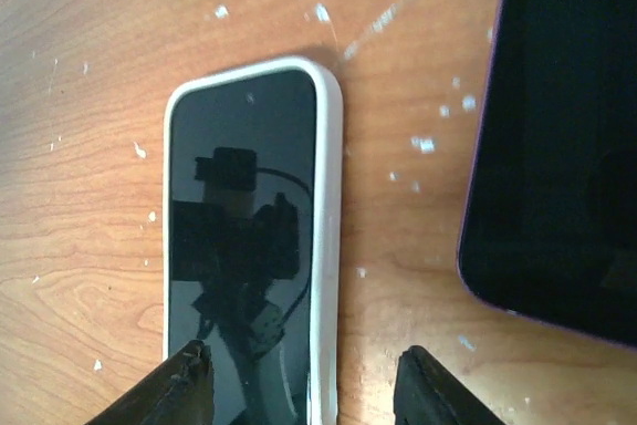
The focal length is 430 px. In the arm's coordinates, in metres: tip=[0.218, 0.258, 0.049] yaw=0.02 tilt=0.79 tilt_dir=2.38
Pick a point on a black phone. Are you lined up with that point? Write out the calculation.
Black phone: pixel (557, 248)
Where the gripper would land, going straight down: (385, 328)
Offset right in the picture ≈ 0.045 m
Offset up in the picture ≈ 0.024 m
Picture right, in the arm's axes = (cos(yaw), sin(yaw)) = (cos(0.02), sin(0.02)) = (1.000, 0.020)
Picture up, in the arm's axes = (-sin(yaw), cos(yaw)) = (-0.020, 1.000)
Move = offset right * picture right + offset up * picture up = 0.045 * (1.000, 0.020) + 0.024 * (-0.020, 1.000) = (0.045, 0.025) m
New position = tip + move = (0.218, 0.258) + (0.045, 0.025) = (0.263, 0.283) m
Distance to move = sqrt(0.045^2 + 0.025^2) = 0.051 m
Lined up (within 0.02 m)? 0.051 >= 0.02, so no
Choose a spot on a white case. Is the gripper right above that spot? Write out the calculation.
White case: pixel (329, 99)
Where the gripper would land, going straight down: (385, 328)
Offset right in the picture ≈ -0.010 m
Offset up in the picture ≈ 0.067 m
Picture right, in the arm's axes = (cos(yaw), sin(yaw)) = (cos(0.02), sin(0.02)) = (1.000, 0.020)
Picture up, in the arm's axes = (-sin(yaw), cos(yaw)) = (-0.020, 1.000)
Move = offset right * picture right + offset up * picture up = -0.010 * (1.000, 0.020) + 0.067 * (-0.020, 1.000) = (-0.011, 0.067) m
New position = tip + move = (0.218, 0.258) + (-0.011, 0.067) = (0.207, 0.325) m
Distance to move = sqrt((-0.011)^2 + 0.067^2) = 0.068 m
Lined up (within 0.02 m)? 0.068 >= 0.02, so no
